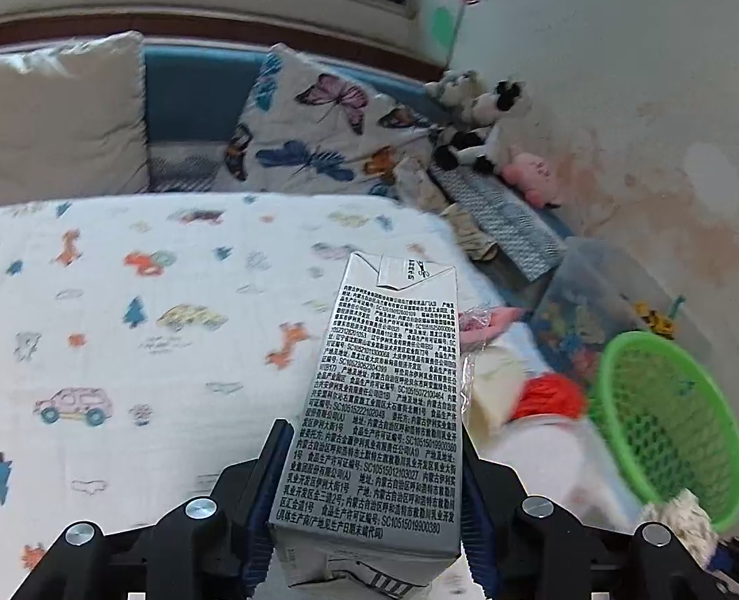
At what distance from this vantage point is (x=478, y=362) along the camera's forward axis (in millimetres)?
279

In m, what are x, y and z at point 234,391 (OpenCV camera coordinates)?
(-0.090, 0.060, 0.263)

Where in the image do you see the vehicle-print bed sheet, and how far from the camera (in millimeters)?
(48, 326), 239 millimeters

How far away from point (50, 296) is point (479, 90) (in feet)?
4.553

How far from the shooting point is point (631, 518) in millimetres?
277

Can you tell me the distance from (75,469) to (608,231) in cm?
127.2

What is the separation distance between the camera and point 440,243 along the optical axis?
1.682 feet

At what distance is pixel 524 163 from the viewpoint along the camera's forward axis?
1161 millimetres

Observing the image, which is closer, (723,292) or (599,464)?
(599,464)

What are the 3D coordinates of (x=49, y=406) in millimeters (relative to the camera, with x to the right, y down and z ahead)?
(-201, 63, 199)

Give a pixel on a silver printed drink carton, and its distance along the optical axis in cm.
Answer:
(389, 406), 9.9 cm

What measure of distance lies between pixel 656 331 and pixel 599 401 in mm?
653

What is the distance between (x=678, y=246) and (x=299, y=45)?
1330mm

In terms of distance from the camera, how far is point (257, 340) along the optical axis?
11.92 inches

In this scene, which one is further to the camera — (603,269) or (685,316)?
(603,269)

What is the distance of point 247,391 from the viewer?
0.266m

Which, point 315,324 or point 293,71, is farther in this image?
point 293,71

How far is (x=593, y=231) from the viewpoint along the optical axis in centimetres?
110.7

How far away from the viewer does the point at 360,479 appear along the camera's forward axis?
0.083 meters
